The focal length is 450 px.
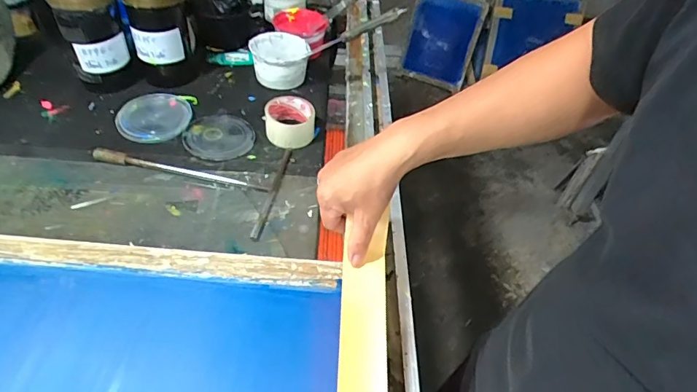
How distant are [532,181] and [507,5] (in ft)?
3.02

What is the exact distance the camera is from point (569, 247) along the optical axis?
181.7 centimetres

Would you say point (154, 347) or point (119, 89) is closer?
point (154, 347)

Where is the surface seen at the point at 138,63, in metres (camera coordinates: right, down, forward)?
(-0.385, -0.244, 0.833)

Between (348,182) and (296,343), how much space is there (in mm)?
178

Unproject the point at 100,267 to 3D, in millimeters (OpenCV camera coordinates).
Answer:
(-280, 81, 512)

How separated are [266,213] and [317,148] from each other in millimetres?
161

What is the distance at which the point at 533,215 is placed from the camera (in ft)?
6.21

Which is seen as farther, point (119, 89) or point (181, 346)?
point (119, 89)

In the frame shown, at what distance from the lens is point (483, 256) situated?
1.74 metres

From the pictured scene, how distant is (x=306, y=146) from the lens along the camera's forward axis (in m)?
0.78

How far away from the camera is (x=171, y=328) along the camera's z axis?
47.6 cm

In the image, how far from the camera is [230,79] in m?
0.89

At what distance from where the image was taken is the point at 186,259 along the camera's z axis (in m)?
0.53

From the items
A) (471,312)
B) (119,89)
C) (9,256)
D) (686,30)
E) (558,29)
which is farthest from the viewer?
(558,29)

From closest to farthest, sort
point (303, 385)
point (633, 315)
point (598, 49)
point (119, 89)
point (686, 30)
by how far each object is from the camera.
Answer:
point (633, 315) < point (686, 30) < point (598, 49) < point (303, 385) < point (119, 89)

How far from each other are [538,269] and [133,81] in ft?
4.90

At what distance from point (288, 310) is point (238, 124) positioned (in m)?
0.40

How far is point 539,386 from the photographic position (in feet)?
0.98

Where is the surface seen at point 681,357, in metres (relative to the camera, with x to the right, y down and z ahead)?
(0.154, 0.075, 0.211)

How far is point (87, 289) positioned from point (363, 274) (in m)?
0.30

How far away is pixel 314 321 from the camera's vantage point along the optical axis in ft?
1.63

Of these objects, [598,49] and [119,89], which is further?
[119,89]
